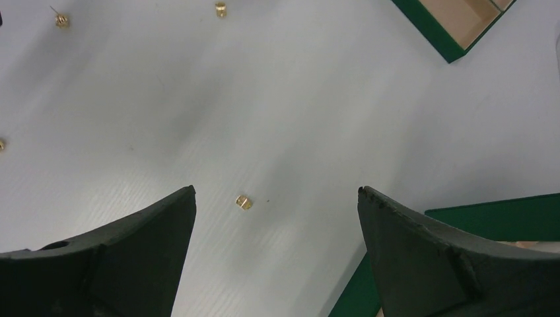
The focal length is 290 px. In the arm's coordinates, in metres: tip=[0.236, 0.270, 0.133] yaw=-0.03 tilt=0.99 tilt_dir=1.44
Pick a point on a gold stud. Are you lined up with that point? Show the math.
Gold stud: pixel (244, 203)
Where the gripper would land if lowered straight down: (258, 189)
Gap right in the picture ≈ -0.014 m
Gap up in the picture ≈ -0.012 m
Picture right, in the arm's axes = (cos(yaw), sin(yaw)) = (cos(-0.03), sin(-0.03)) = (1.000, -0.030)
Picture up, in the arm's axes = (-sin(yaw), cos(yaw)) = (0.030, 1.000)
Move = gap right × picture right + gap up × picture up = -0.014 × (1.000, -0.030) + (-0.012) × (0.030, 1.000) = (-0.014, -0.012) m
New position = tip + move = (0.236, 0.270) + (-0.014, -0.012) = (0.222, 0.258) m
Length of the move = √((-0.014)² + (-0.012)²) = 0.018 m
Lined up (within 0.02 m)? 0.018 < 0.02, so yes
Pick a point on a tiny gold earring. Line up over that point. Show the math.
Tiny gold earring: pixel (61, 20)
Where the gripper would land if lowered straight down: (258, 189)
Gap right in the picture ≈ -0.178 m
Gap up in the picture ≈ 0.152 m
Picture right, in the arm's axes = (cos(yaw), sin(yaw)) = (cos(-0.03), sin(-0.03)) = (1.000, -0.030)
Picture up, in the arm's axes = (-sin(yaw), cos(yaw)) = (0.030, 1.000)
Move = gap right × picture right + gap up × picture up = -0.178 × (1.000, -0.030) + 0.152 × (0.030, 1.000) = (-0.173, 0.157) m
New position = tip + move = (0.236, 0.270) + (-0.173, 0.157) = (0.063, 0.427) m
Length of the move = √((-0.173)² + 0.157²) = 0.234 m
Already lined up (within 0.02 m)? 0.234 ≥ 0.02, so no
